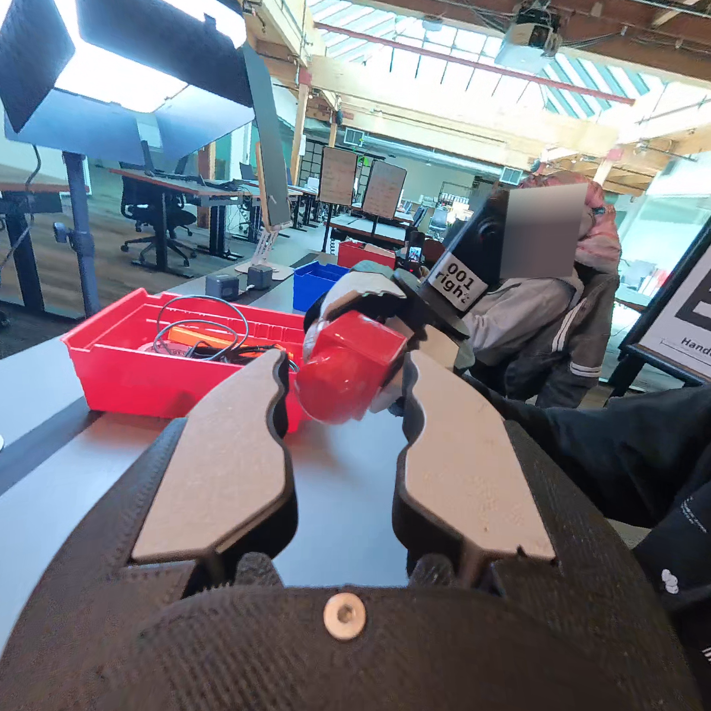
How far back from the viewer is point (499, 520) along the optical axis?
0.066 m

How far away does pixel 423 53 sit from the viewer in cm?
532.8

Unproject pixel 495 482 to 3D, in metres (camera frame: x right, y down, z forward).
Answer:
(0.030, 0.028, 0.074)

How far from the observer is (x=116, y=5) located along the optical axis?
328mm

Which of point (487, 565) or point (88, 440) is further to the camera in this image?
point (88, 440)

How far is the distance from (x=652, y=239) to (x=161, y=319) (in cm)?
665.6

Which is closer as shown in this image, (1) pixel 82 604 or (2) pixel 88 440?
(1) pixel 82 604

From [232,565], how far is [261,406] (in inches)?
1.63

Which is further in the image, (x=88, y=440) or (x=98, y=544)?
(x=88, y=440)

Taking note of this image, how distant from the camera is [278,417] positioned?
100mm

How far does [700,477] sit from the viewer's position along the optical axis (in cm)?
32.7

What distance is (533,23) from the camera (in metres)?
3.679

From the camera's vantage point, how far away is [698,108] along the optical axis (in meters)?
4.801

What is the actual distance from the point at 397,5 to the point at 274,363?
5.595 metres

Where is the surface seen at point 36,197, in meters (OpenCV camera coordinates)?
(-1.467, -0.712, 1.614)

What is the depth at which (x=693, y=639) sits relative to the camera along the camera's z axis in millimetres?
260

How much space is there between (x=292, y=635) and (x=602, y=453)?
0.449 meters

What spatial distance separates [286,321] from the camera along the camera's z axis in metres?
0.615

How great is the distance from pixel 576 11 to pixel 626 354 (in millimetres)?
5097

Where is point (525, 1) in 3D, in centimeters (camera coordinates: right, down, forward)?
(168.5, -350.3, 380.3)

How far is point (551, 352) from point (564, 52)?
15.727 feet
